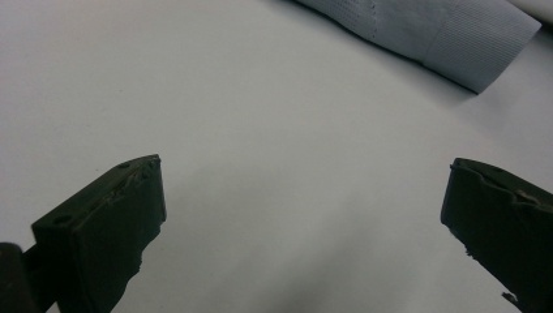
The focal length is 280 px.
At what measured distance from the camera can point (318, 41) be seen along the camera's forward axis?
10.33 inches

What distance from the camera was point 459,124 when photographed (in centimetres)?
21.7

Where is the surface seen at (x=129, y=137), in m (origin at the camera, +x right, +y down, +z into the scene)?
(-0.090, -0.012, 0.174)

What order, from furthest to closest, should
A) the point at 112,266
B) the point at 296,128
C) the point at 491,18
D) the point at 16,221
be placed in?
the point at 491,18
the point at 296,128
the point at 16,221
the point at 112,266

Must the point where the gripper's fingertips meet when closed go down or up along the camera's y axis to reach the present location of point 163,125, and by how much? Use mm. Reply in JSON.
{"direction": "up", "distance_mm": 27}

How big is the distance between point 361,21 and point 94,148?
0.242 meters

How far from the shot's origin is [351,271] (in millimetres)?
141

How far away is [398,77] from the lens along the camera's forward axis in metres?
0.245

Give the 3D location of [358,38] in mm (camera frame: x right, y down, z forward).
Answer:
(79, -115, 274)

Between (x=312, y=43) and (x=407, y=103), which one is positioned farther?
(x=312, y=43)

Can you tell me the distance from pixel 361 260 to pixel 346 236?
0.014 m

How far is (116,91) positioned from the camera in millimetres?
195

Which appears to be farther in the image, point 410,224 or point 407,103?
point 407,103

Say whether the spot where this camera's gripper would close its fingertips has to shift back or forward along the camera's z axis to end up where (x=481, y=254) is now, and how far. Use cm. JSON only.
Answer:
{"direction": "back", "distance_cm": 3.9}

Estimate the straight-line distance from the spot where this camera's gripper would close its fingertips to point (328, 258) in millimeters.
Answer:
56

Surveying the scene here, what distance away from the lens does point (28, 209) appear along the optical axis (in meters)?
0.140

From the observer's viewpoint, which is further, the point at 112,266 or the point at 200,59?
the point at 200,59

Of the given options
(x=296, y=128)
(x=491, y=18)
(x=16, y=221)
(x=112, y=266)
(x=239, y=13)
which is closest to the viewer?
(x=112, y=266)

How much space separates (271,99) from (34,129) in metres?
0.150

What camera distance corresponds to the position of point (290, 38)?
0.260 metres

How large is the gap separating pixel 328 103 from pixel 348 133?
0.101 feet

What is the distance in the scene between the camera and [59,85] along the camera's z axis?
0.192m

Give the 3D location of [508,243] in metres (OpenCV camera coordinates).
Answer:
(0.056, 0.021, 0.067)

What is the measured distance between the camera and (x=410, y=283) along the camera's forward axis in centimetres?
14.1

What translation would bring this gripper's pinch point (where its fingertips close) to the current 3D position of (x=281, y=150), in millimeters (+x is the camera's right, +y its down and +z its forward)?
(-7, -11, 69)

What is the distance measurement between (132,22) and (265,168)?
188 millimetres

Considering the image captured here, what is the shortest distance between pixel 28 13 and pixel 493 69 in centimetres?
38.6
